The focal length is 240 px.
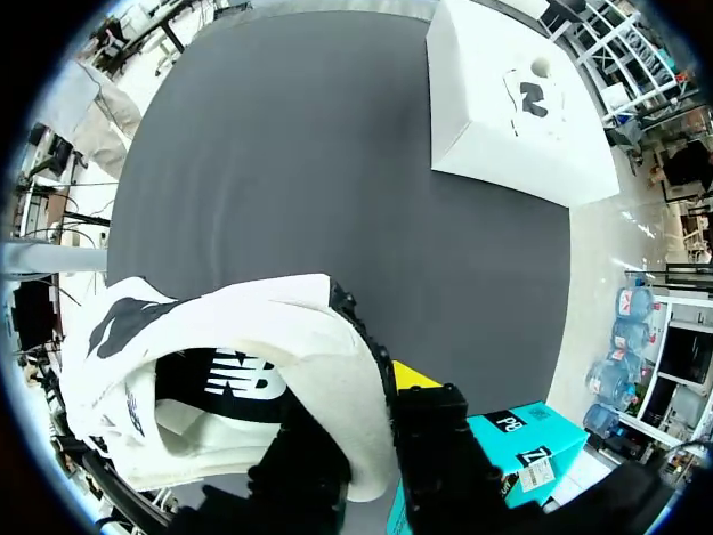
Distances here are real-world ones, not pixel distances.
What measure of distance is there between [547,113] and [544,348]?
1.433 feet

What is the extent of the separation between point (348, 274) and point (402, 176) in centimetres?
15.9

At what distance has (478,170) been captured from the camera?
29.1cm

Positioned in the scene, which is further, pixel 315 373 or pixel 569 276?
pixel 569 276

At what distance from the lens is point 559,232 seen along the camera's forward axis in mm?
327

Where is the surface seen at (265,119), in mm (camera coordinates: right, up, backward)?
(-156, 245, -322)

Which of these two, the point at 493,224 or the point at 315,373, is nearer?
the point at 315,373

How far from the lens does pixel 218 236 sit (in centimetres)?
31.8

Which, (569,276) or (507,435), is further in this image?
(569,276)

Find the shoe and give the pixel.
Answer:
(211, 371)

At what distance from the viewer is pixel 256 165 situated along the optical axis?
0.320 meters

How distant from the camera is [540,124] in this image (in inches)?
10.62

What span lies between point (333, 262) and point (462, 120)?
238mm

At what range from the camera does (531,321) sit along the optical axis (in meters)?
0.325

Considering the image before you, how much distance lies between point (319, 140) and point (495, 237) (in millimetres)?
306

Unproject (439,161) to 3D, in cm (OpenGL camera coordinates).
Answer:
(11.0, 14.5, -28.9)

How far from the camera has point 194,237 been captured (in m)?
0.317

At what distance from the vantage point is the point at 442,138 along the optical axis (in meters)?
0.274
